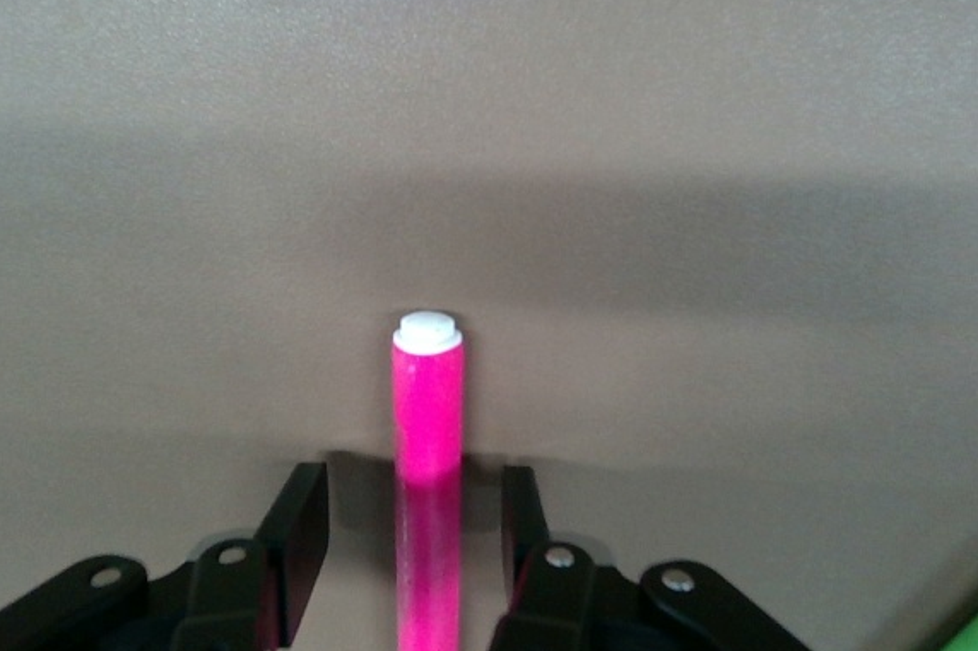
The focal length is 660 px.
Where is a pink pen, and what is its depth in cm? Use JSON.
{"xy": [426, 359], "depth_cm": 14.2}
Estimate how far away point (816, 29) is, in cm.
13.4
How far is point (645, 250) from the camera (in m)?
0.146
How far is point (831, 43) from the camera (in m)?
0.134
